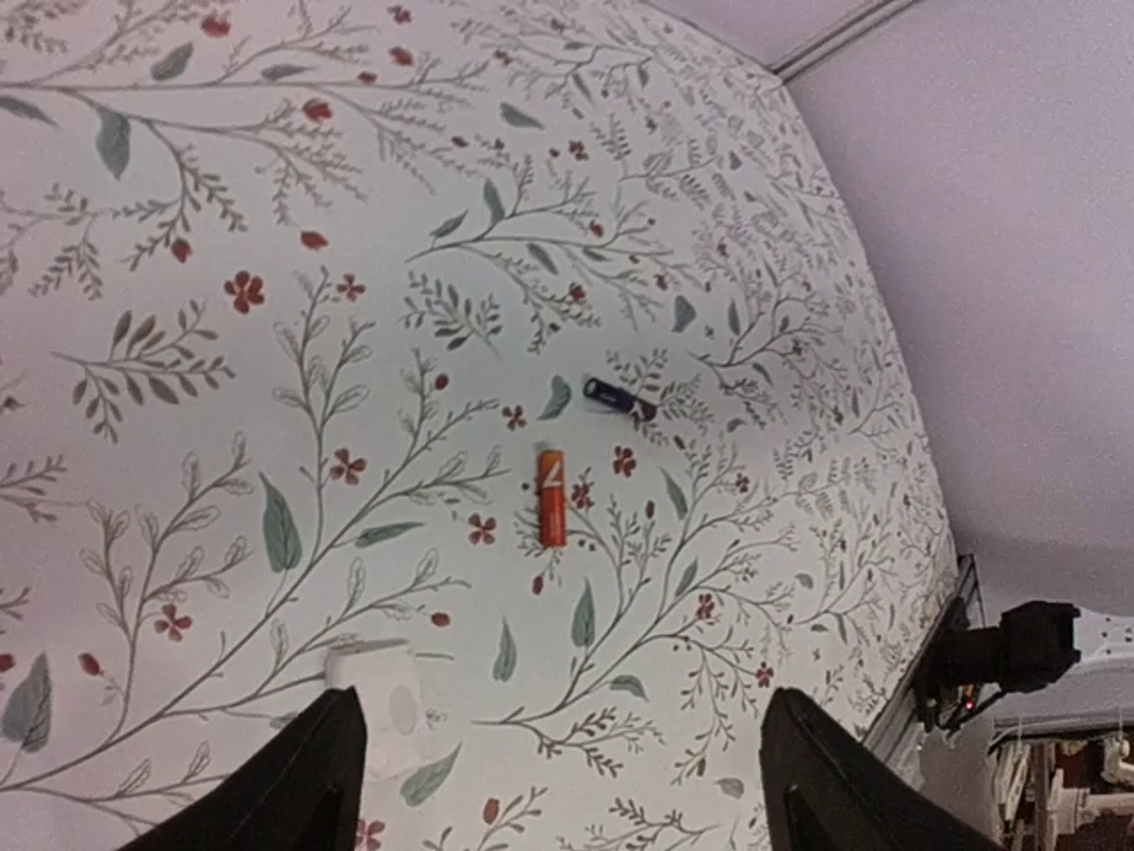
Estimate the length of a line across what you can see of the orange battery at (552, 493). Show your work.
Real size ≈ 4.3 cm
Edge pixels: (551, 450), (554, 546)
Size in pixels = sqrt((554 - 551)^2 + (546 - 450)^2) = 96 px
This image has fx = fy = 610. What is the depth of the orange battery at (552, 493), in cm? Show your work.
Distance from the camera = focal length * real size / size in pixels = 610 * 4.3 / 96 = 27.3 cm
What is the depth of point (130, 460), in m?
0.167
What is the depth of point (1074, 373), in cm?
55.1
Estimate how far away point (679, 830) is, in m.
0.264
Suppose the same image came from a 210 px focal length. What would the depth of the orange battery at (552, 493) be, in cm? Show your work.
Distance from the camera = focal length * real size / size in pixels = 210 * 4.3 / 96 = 9.4 cm
